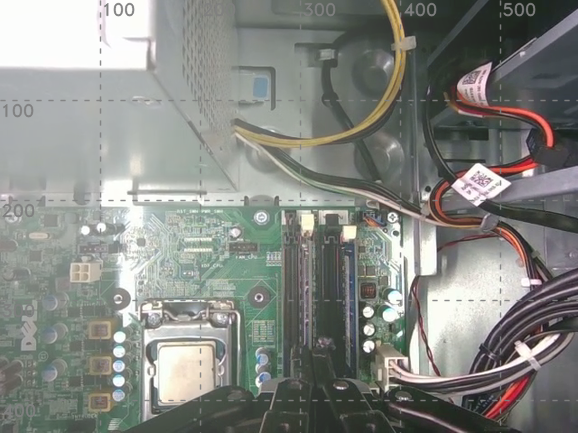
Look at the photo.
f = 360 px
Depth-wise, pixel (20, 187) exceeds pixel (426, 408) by 0.092m.
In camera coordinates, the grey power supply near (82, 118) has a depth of 0.078m.
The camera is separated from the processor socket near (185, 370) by 0.185m.
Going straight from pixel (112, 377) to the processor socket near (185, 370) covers 0.038m.
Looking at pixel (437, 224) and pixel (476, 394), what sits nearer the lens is pixel (476, 394).
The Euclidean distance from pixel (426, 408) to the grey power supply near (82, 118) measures 0.106m.
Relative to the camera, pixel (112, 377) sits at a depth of 0.184m.
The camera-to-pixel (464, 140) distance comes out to 0.209m.
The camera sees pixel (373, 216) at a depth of 0.198m.
